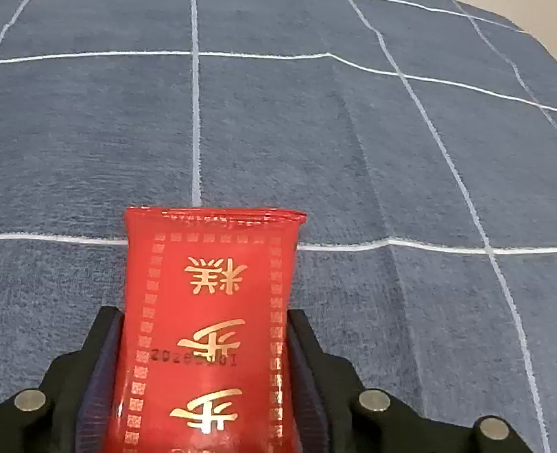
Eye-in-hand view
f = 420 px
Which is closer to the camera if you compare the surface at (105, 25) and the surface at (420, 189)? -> the surface at (420, 189)
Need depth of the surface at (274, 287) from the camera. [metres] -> approx. 0.117 m
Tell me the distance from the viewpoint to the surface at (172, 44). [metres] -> approx. 0.220 m
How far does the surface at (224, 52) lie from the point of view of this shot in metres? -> approx. 0.222 m
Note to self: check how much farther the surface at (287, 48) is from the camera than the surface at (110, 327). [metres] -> approx. 0.136 m
